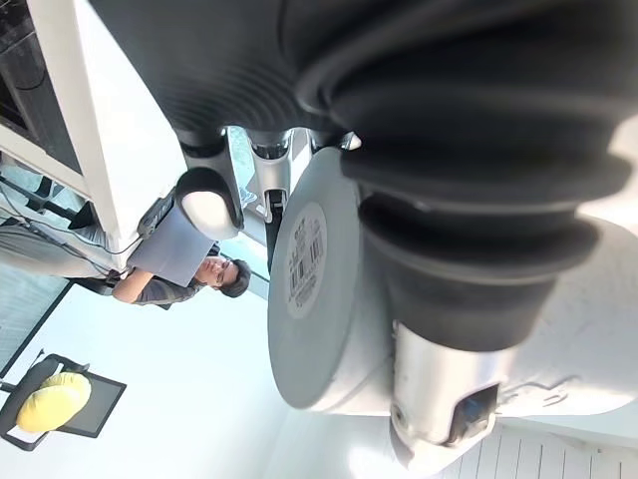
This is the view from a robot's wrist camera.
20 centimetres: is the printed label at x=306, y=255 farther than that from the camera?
No
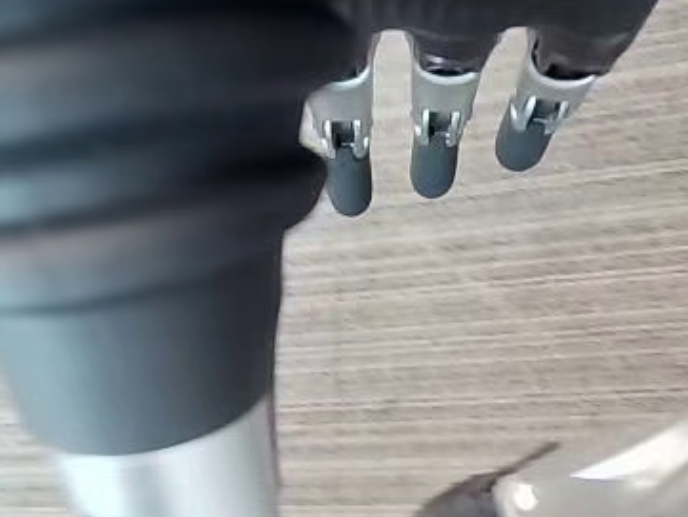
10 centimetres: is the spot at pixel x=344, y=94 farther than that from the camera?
Yes
